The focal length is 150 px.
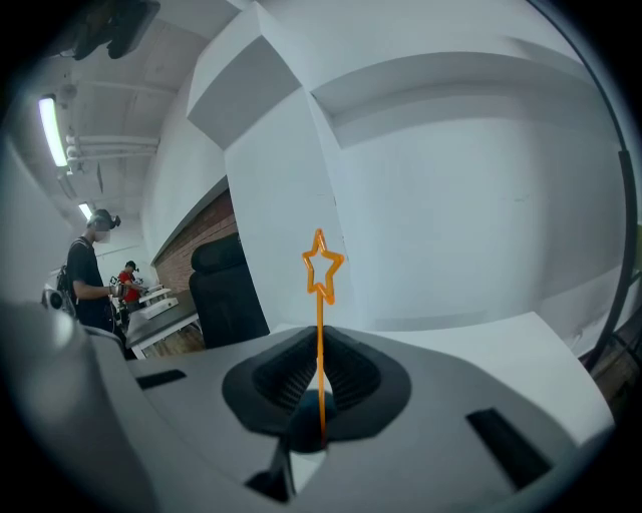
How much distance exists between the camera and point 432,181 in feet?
1.254

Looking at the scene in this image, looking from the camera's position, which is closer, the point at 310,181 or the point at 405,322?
the point at 310,181

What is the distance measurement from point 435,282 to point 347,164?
1.675 ft

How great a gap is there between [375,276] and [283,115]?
60.9cm

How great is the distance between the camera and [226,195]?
32.30 inches

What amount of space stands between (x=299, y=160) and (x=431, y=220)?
0.436m

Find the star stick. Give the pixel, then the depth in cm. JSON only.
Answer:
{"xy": [322, 268], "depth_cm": 40.3}

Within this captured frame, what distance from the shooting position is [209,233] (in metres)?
1.013

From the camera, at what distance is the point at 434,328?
0.466 metres

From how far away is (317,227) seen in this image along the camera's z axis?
38.4cm

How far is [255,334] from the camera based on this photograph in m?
0.665

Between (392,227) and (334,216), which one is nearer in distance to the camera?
(334,216)

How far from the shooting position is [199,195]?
2.425 ft

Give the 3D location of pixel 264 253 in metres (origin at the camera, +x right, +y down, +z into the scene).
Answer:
(-0.191, 0.006, 0.497)

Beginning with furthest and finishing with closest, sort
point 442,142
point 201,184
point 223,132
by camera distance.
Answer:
1. point 201,184
2. point 223,132
3. point 442,142

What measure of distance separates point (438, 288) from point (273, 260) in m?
0.577

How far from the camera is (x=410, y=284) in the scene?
48.3 centimetres

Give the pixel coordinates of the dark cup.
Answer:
(300, 420)

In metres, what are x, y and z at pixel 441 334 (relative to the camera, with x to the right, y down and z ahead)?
(0.291, 0.197, 0.278)
